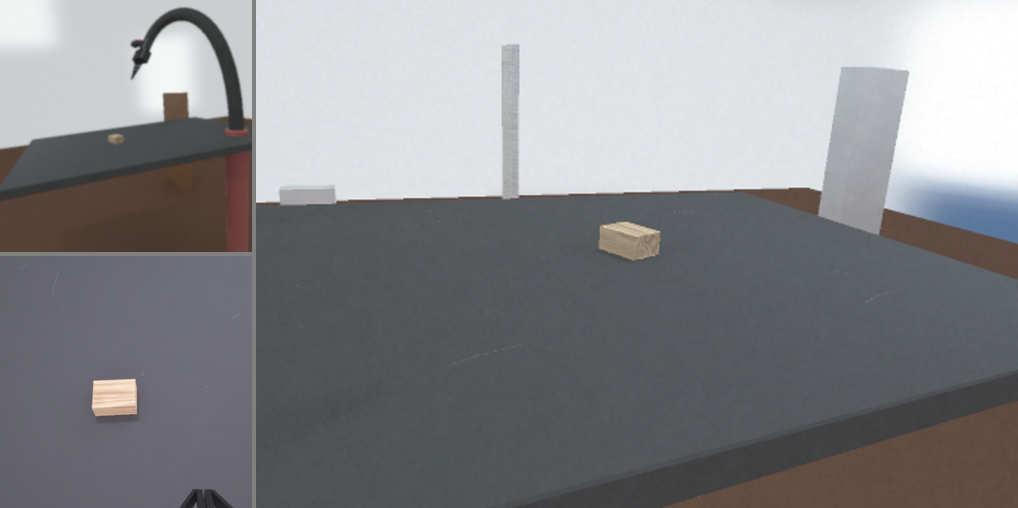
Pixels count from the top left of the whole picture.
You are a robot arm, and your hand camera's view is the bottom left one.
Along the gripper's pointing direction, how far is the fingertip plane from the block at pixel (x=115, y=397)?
295mm
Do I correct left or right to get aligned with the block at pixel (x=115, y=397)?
left
